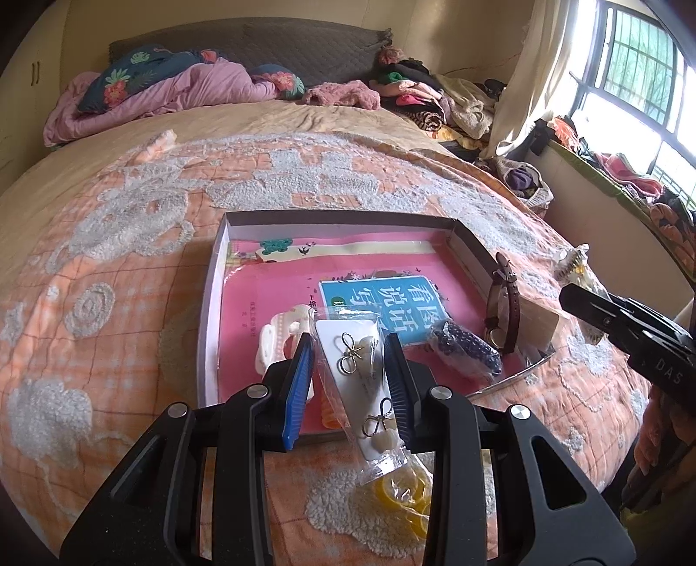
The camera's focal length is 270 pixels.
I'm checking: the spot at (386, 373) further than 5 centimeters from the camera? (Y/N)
Y
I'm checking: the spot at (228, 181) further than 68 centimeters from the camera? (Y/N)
N
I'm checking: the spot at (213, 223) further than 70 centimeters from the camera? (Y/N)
N
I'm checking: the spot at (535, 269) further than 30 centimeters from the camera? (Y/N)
Y
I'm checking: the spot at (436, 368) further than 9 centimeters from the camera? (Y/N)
Y
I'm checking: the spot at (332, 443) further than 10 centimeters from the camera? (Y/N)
Y
